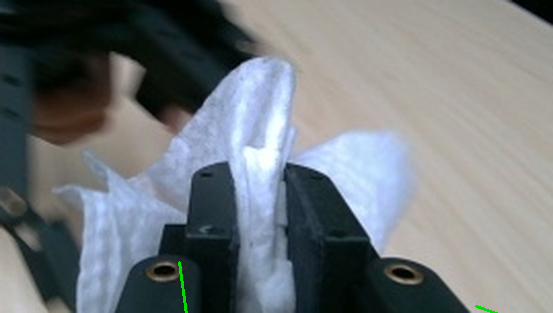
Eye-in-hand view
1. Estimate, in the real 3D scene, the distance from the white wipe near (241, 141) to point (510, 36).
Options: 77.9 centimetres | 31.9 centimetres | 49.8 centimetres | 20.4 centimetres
49.8 centimetres
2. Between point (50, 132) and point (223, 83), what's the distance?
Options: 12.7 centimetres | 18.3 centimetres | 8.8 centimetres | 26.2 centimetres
8.8 centimetres
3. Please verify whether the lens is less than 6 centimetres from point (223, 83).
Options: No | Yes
No
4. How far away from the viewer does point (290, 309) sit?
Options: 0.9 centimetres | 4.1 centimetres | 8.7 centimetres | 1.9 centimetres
8.7 centimetres
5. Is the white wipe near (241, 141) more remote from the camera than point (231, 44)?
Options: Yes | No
No
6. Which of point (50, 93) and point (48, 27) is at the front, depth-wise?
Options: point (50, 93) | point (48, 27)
point (48, 27)
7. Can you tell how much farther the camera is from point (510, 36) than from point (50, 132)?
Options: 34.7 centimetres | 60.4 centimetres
34.7 centimetres
